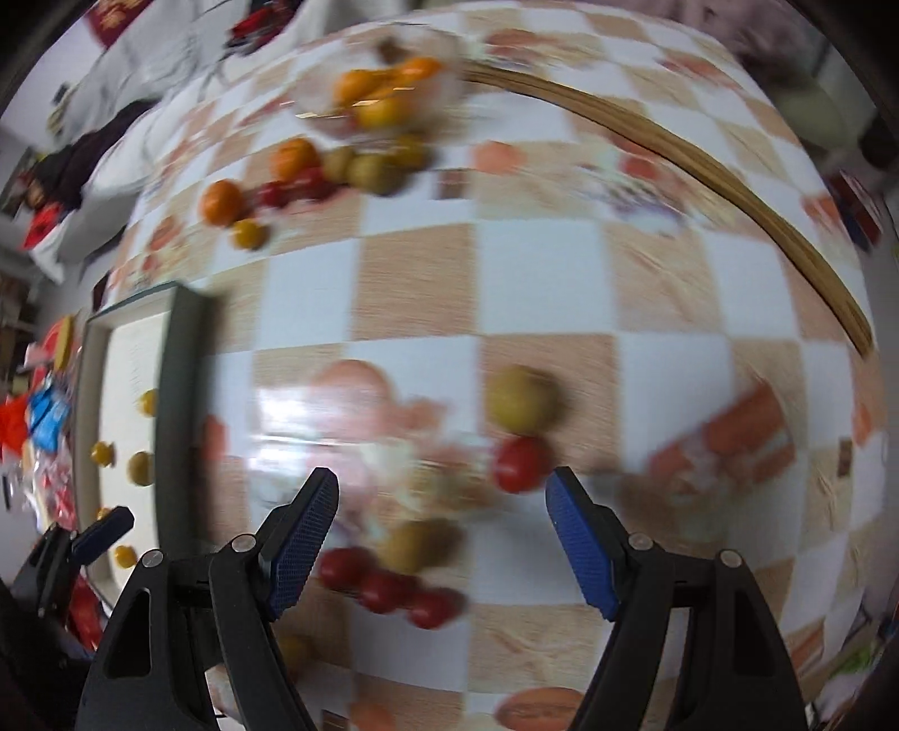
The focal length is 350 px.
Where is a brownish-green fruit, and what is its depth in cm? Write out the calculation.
Pixel: (522, 397)
Edges: (523, 366), (523, 435)
Apparent span = 435 − 366 = 69 px
Real span ≈ 2.7 cm
Distance from the camera = focal length × real span ÷ apparent span = 350 × 2.7 ÷ 69 = 13.7 cm
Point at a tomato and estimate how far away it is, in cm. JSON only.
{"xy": [522, 465], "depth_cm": 12.8}
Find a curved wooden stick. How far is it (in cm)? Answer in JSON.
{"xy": [632, 125], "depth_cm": 14.7}
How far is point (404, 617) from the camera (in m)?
0.14
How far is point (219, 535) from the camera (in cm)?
17.4
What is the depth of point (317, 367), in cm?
17.3
